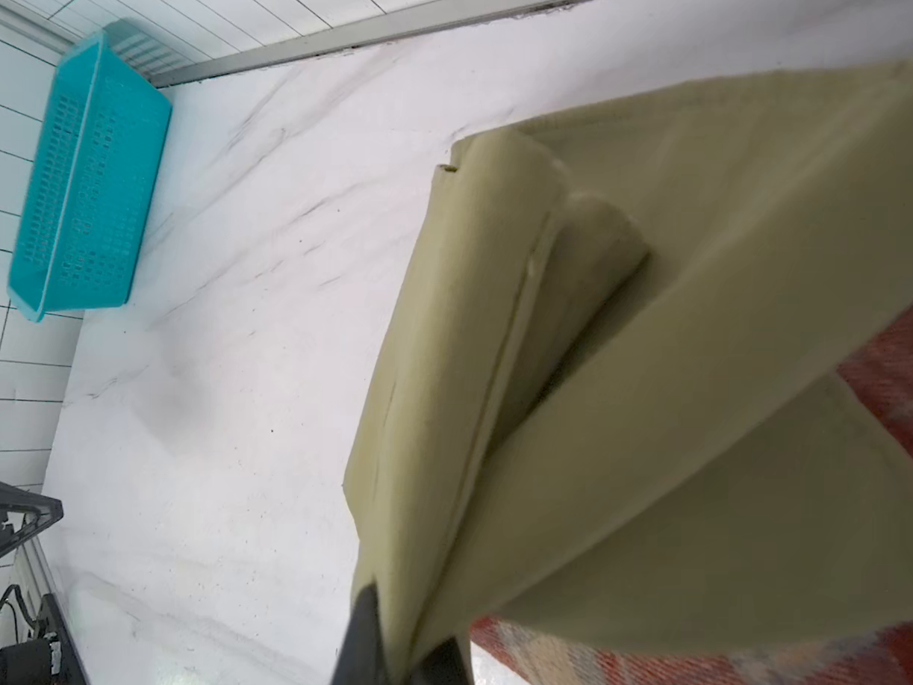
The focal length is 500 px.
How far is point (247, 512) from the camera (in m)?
0.430
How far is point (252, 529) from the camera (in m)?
0.423
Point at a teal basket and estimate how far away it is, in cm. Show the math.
Location: (107, 115)
Opposite edges: (62, 309), (120, 59)
Span in pixels = sqrt((120 - 62)^2 + (309 - 59)^2) = 257 px
True span: about 29.8 cm
Depth = focal length * true span / span in pixels = 500 * 29.8 / 257 = 58.0 cm
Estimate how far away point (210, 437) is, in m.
0.490
